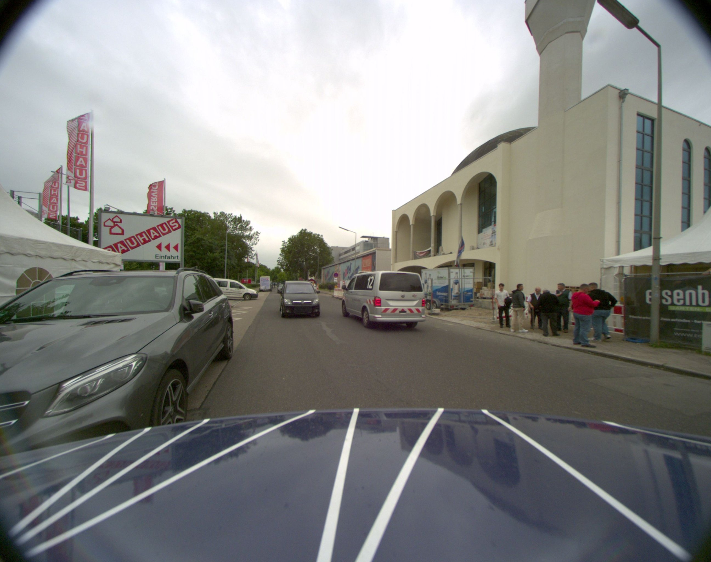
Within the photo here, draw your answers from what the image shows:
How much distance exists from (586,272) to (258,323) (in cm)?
1674

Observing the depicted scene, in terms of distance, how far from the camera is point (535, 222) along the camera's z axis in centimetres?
1593

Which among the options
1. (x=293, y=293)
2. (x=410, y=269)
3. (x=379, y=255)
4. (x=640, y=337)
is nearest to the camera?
(x=640, y=337)

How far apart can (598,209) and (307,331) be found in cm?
1577

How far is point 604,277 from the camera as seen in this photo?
426 inches

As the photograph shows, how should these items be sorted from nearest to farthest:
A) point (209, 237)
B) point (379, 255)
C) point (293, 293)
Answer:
point (293, 293) < point (379, 255) < point (209, 237)

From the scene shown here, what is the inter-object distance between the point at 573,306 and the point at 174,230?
20.0 meters

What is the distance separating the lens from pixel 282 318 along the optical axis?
34.6ft

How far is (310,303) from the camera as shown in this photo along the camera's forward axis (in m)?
10.5

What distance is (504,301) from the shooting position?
9.87 m

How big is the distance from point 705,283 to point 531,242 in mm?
9918

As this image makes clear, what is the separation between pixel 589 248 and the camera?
13.2 meters

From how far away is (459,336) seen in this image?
8.52m

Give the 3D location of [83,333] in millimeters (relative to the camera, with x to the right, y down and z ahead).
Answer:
(-2654, 482, 2425)

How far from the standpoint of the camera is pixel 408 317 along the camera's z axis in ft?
23.5

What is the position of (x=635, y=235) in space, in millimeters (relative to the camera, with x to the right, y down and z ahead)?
(14971, -2619, 13420)

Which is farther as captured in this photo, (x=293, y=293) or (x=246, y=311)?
(x=246, y=311)

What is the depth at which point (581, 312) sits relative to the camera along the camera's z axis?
6.87m

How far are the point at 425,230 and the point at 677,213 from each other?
23098 mm

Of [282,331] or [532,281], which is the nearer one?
[282,331]

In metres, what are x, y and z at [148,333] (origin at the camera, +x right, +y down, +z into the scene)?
(-2.13, 0.51, 2.56)

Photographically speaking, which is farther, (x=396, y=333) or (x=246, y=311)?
(x=246, y=311)

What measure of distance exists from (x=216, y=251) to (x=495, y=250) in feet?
174
